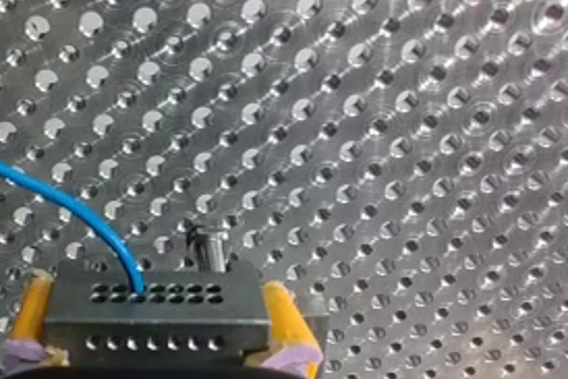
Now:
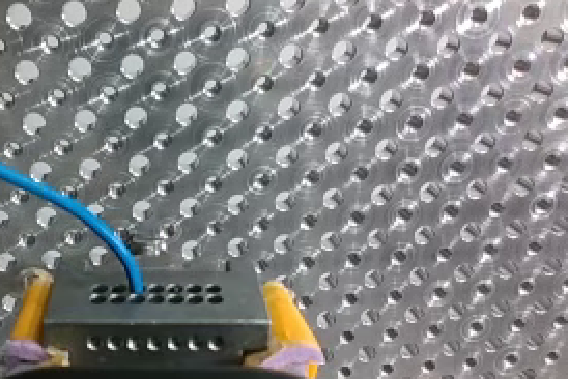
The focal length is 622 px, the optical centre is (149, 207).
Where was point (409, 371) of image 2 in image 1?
[417, 349]
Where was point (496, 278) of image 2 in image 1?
[506, 265]
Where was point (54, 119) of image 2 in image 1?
[75, 123]
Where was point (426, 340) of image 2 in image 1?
[434, 322]
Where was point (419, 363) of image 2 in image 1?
[427, 342]
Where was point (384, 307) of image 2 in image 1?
[394, 292]
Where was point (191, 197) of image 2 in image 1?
[208, 194]
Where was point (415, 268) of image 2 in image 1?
[426, 256]
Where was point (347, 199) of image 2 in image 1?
[360, 195]
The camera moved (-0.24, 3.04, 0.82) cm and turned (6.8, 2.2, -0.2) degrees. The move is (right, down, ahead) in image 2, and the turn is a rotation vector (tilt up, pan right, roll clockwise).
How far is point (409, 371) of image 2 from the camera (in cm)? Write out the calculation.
Match in image 1: (417, 349)
Lens distortion: small
With the camera's turn undone = (417, 349) rotated by (-6.8, -2.2, 0.2) degrees = (397, 427)
Parallax in y = 427 - 371 = 56 px
Pixels from centre = 427 - 207 = 220 px
Depth = (focal length * move down - pixels from centre * move ahead) / parallax = (622 * 3.04 - 220 * 0.82) / 56 = (1890.88 - 180.4) / 56 = 1710.48 / 56 = 30.5 cm
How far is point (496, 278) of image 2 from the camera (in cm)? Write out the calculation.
Match in image 1: (506, 265)
Lens distortion: small
With the camera's turn undone = (506, 265) rotated by (-6.8, -2.2, 0.2) degrees = (481, 340)
Parallax in y = 340 - 278 = 62 px
Pixels from centre = 340 - 207 = 133 px
Depth = (focal length * move down - pixels from centre * move ahead) / parallax = (622 * 3.04 - 133 * 0.82) / 62 = (1890.88 - 109.06) / 62 = 1781.82 / 62 = 28.7 cm
